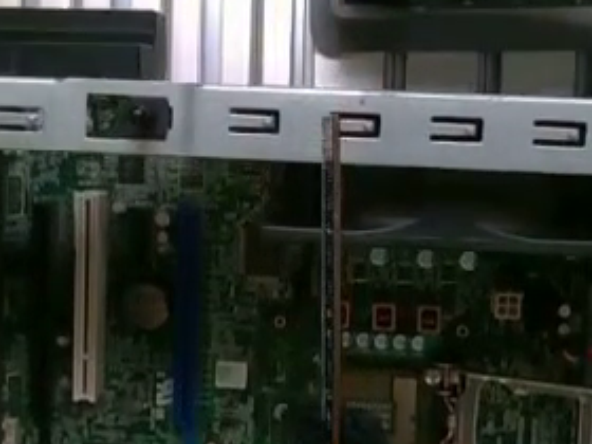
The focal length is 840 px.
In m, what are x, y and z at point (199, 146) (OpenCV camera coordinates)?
(-0.021, -0.017, 0.186)

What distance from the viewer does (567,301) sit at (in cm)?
34.3

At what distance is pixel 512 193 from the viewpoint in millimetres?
201

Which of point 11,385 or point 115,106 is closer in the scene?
point 115,106

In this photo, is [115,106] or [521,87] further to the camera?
[521,87]

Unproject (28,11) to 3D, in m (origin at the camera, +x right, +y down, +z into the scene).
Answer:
(-0.072, -0.057, 0.221)

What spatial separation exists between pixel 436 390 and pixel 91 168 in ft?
0.556

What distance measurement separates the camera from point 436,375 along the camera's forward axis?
34.7cm

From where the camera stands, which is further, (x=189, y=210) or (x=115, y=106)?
(x=189, y=210)

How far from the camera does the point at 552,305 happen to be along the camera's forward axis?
0.344 meters

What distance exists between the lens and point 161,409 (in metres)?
0.358

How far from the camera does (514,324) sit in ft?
1.133

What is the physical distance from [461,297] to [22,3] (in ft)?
0.733

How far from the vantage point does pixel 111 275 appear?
1.148 feet

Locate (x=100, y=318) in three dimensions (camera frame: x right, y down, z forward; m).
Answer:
(-0.080, 0.039, 0.344)

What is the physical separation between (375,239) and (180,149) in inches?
2.03

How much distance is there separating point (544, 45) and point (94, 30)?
0.665 ft

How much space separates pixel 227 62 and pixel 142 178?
6.1cm

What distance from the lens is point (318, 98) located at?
0.182 metres

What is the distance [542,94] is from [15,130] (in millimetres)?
233

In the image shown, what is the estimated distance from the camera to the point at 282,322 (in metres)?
0.351
